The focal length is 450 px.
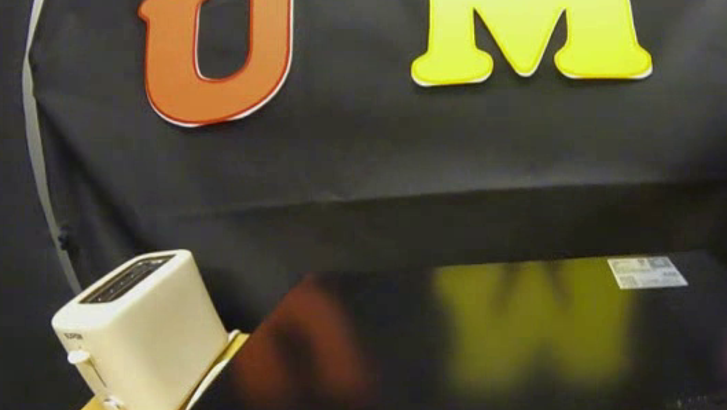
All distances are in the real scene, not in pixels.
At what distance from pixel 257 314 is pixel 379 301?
18.34 inches

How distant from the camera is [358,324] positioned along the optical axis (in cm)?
22.7

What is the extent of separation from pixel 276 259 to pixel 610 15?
613mm

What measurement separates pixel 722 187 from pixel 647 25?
291mm

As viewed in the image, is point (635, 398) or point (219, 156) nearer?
point (635, 398)

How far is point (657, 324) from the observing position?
16.5cm

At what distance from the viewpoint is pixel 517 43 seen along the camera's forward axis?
52.8cm

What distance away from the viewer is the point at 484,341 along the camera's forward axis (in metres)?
0.189

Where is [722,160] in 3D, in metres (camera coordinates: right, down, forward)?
(0.487, -0.088, 0.460)

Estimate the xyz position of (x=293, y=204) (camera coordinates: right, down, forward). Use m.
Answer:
(-0.100, -0.002, 0.619)

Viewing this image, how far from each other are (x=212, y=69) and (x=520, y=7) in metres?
0.447

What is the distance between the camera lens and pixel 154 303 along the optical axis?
0.439m

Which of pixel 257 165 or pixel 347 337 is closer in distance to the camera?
pixel 347 337

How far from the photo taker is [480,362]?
0.174 meters

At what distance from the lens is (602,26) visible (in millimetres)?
492

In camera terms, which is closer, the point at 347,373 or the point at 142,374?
the point at 347,373

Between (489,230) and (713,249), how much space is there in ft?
1.126

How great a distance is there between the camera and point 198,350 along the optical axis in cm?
49.0

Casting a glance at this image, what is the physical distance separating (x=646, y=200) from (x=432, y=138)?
1.017ft

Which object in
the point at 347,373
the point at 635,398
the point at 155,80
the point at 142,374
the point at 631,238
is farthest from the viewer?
the point at 155,80

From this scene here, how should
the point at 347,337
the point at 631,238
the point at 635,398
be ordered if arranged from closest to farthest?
the point at 635,398 → the point at 347,337 → the point at 631,238

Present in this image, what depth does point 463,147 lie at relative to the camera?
0.562 m

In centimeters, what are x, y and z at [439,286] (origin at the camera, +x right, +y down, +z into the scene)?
(4.3, 5.4, 25.1)
